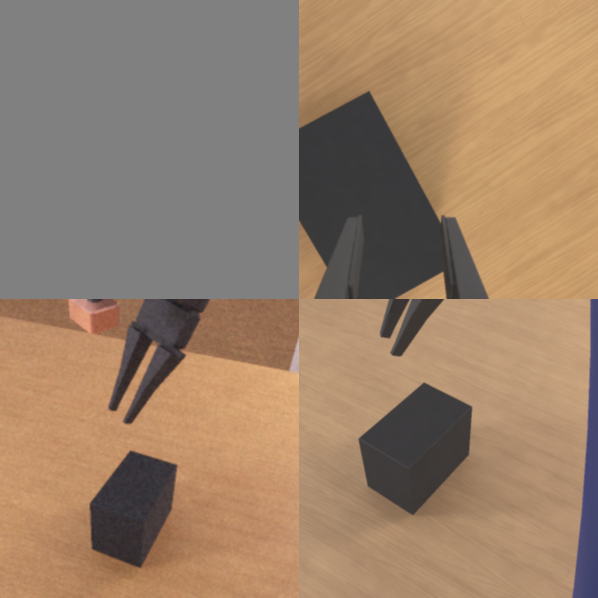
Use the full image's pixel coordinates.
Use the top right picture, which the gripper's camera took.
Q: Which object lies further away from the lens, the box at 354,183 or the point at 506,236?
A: The point at 506,236.
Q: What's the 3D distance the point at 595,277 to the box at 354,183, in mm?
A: About 277mm.
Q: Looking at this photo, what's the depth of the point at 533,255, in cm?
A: About 38cm.
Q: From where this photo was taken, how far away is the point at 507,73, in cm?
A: About 35cm.
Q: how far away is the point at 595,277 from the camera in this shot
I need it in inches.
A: About 15in.
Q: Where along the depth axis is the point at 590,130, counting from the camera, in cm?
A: About 38cm.
